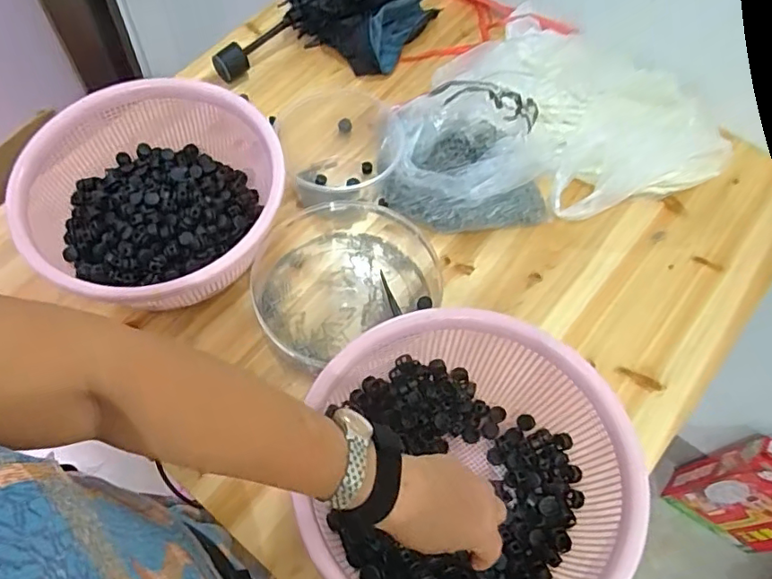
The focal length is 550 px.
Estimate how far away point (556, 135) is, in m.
0.618
